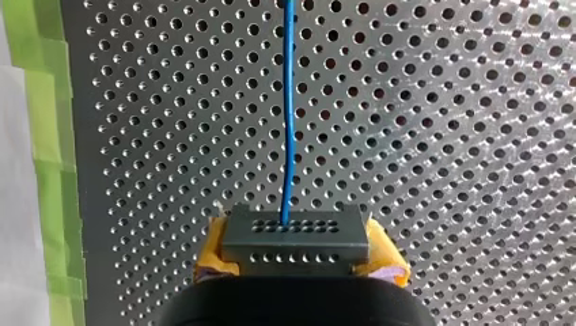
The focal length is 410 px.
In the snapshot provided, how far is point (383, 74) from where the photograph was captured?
31.3 centimetres

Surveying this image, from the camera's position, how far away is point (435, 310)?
39.3cm

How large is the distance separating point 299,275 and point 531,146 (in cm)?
28.2

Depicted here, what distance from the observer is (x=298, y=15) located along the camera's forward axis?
30.4 cm

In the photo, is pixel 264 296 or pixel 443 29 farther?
pixel 443 29

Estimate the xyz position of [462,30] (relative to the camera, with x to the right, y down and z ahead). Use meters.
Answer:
(0.125, -0.104, 0.298)

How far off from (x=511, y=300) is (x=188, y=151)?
1.057ft

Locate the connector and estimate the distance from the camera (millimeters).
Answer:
[295, 238], 113 millimeters

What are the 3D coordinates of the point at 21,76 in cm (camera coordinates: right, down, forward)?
(-22.7, -8.3, 34.6)

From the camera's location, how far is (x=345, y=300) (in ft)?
0.253

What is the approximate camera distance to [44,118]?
1.176 ft

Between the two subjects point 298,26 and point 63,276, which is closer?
point 298,26

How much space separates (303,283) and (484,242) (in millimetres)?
324

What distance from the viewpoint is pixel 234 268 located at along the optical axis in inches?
4.54

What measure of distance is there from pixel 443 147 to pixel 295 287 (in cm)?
28.1

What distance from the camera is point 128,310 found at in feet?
1.415

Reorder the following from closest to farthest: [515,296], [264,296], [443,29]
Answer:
[264,296] → [443,29] → [515,296]

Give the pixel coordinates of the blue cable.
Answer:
[290, 114]

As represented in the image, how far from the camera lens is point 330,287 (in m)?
0.081
